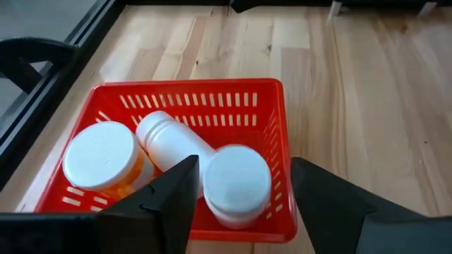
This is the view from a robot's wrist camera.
fingertip-to-basket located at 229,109 displacement	Left by 0.8cm, then up by 0.5cm, then forward by 9.3cm.
the pill bottle located at 107,165 distance from viewpoint	13.3cm.
sideways move to the pill bottle located at 107,165	Left by 8.0cm.
